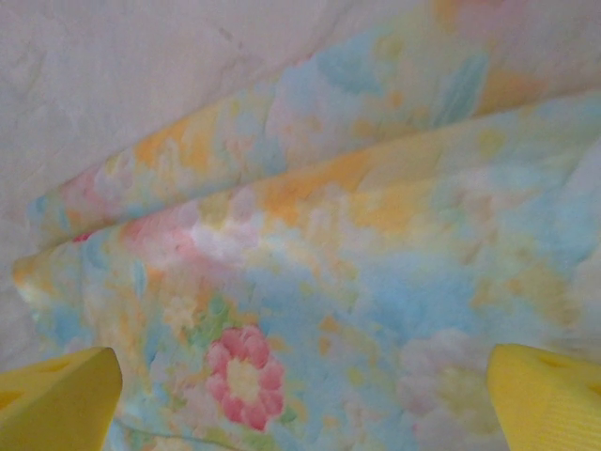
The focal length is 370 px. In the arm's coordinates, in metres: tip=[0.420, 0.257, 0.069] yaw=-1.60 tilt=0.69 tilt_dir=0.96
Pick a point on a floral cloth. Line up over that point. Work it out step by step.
Floral cloth: at (317, 305)
Spot straight below the gripper: (381, 309)
Error right in the image ≈ -0.027 m
Error up in the image ≈ -0.003 m
Image right, in the arm's axes = (cos(yaw), sin(yaw)) = (cos(-1.60), sin(-1.60)) = (-0.029, -1.000)
Image up, in the arm's axes = (-sin(yaw), cos(yaw)) = (1.000, -0.029)
Move = error right × image right + error up × image up = -0.027 × (-0.029, -1.000) + (-0.003) × (1.000, -0.029) = (-0.002, 0.027) m
Goal = tip + move = (0.420, 0.257) + (-0.002, 0.027) = (0.418, 0.284) m
Length of the move = √((-0.002)² + 0.027²) = 0.027 m
Lined up to begin with (within 0.02 m)? 0.027 ≥ 0.02, so no
